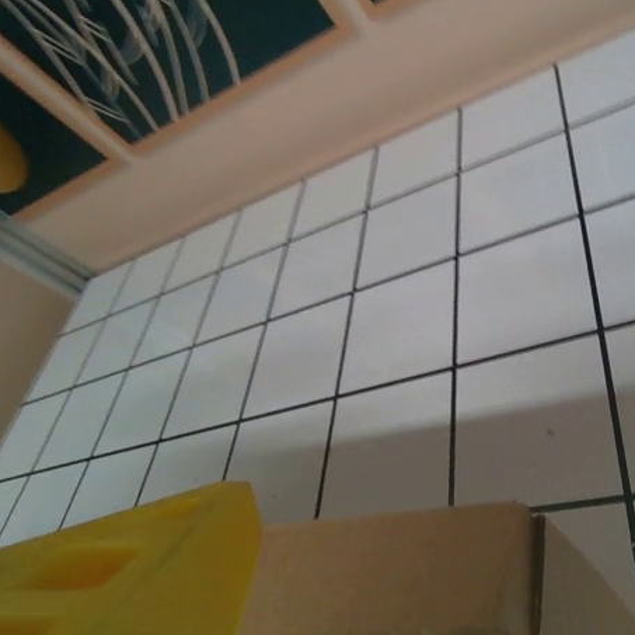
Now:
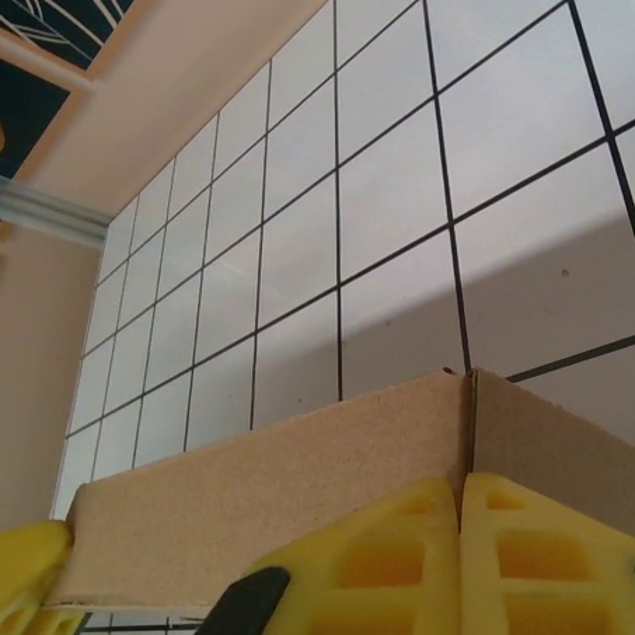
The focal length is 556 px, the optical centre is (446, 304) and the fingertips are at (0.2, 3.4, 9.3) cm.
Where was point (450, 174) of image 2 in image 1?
[460, 326]
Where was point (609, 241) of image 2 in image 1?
[589, 415]
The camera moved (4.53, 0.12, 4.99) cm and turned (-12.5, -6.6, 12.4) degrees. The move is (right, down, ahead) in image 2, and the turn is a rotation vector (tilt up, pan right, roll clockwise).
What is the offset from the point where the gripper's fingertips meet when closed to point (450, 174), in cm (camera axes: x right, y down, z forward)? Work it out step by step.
Match in image 1: (460, 326)
Lens distortion: small
With the camera's turn undone = (460, 326) rotated by (12.5, 6.6, -12.4) degrees = (516, 193)
Parallax in x = 516 - 450 = 66 px
Pixels from centre = 516 - 446 = 70 px
Depth = (focal length * move right - pixels from centre * move ahead) / parallax = (556 * 4.53 - 70 * 4.99) / 66 = (2518.68 - 349.3) / 66 = 2169.38 / 66 = 32.9 cm
Right of the camera = (x - centre x) * depth / focal length = (450 - 446) * 32.9 / 556 = 0.2 cm
Down from the camera = (y - centre y) * depth / focal length = (174 - 304) * 32.9 / 556 = -7.7 cm
From the fingertips = (right, down, depth) - fingertips = (0.2, -7.7, 32.9) - (0.2, 3.4, 9.3) = (0.0, -11.1, 23.6) cm
Would closing now pinch that exact spot? no
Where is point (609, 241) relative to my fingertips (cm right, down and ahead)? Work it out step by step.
Match in image 1: (589, 415)
Lens distortion: small
With the camera's turn undone = (589, 415) rotated by (12.5, 6.6, -12.4) degrees = (665, 254)
Parallax in x = 665 - 609 = 56 px
Pixels from centre = 665 - 446 = 219 px
Depth = (focal length * move right - pixels from centre * move ahead) / parallax = (556 * 4.53 - 219 * 4.99) / 56 = (2518.68 - 1092.81) / 56 = 1425.87 / 56 = 25.5 cm
Right of the camera = (x - centre x) * depth / focal length = (609 - 446) * 25.5 / 556 = 7.5 cm
Down from the camera = (y - centre y) * depth / focal length = (241 - 304) * 25.5 / 556 = -2.9 cm
From the fingertips = (right, down, depth) - fingertips = (7.5, -2.9, 25.5) - (0.2, 3.4, 9.3) = (7.3, -6.3, 16.2) cm
Would closing now pinch that exact spot? no
